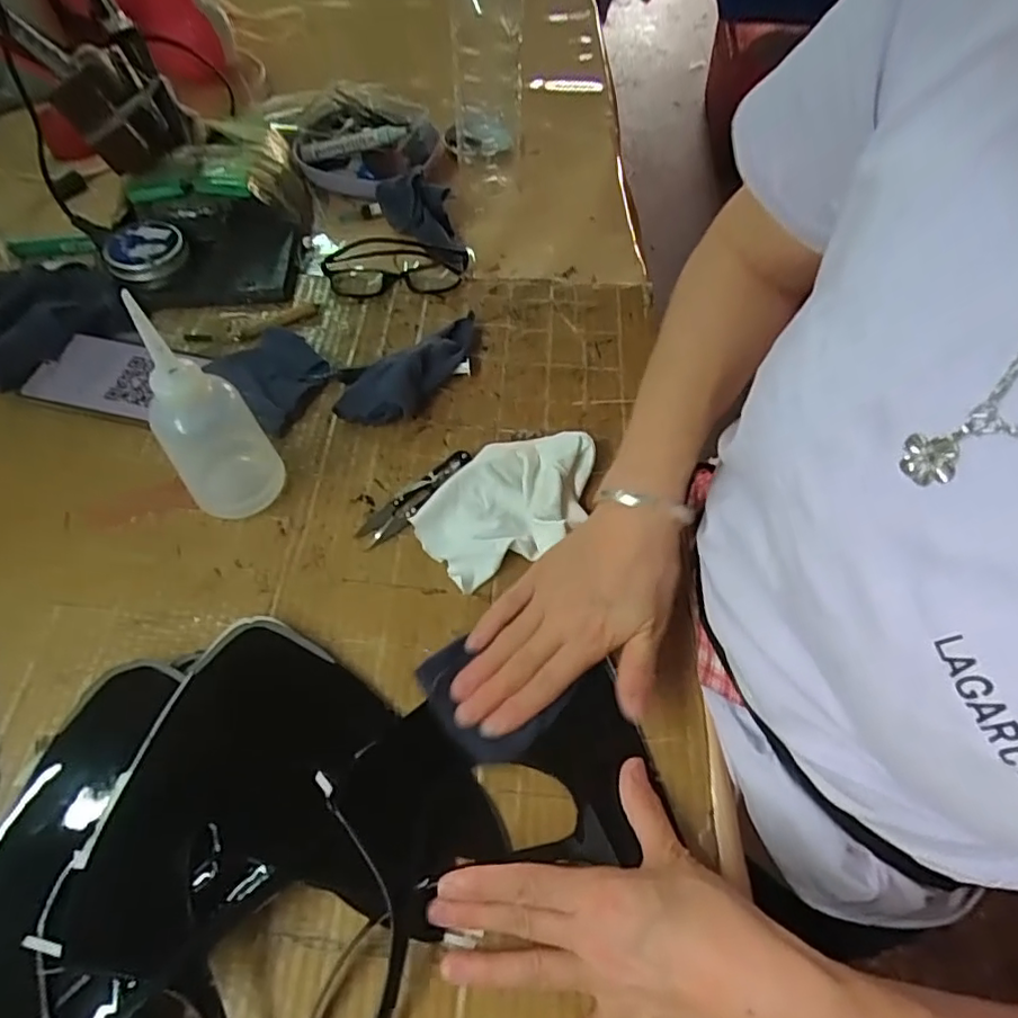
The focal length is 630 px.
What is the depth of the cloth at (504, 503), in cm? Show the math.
Endpoints: (438, 562), (588, 434)
Actual size ≈ 14.3 cm
Apparent size = √((588 - 438)² + (562 - 434)²) = 197 px
Depth = focal length × actual size / apparent size = 630 × 14.3 / 197 = 45.7 cm
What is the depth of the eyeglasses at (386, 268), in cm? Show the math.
Endpoints: (322, 271), (470, 261)
Actual size ≈ 13.6 cm
Apparent size = √((470 - 322)² + (271 - 261)²) = 148 px
Depth = focal length × actual size / apparent size = 630 × 13.6 / 148 = 57.9 cm
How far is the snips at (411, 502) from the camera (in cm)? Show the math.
Endpoints: (357, 537), (472, 454)
Actual size ≈ 10.4 cm
Apparent size = √((472 - 357)² + (537 - 454)²) = 142 px
Depth = focal length × actual size / apparent size = 630 × 10.4 / 142 = 46.1 cm
